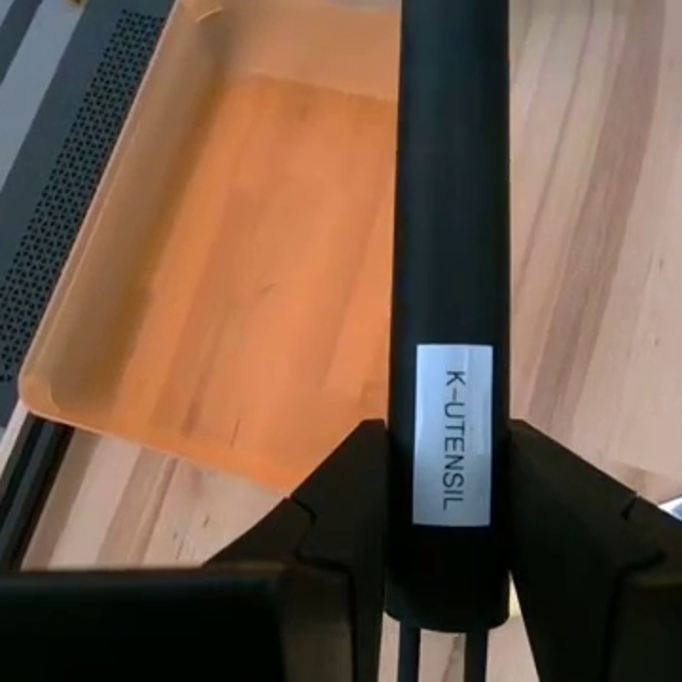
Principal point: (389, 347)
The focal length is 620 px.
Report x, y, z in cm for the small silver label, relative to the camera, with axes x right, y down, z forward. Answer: (1.0, 1.7, 9.3)
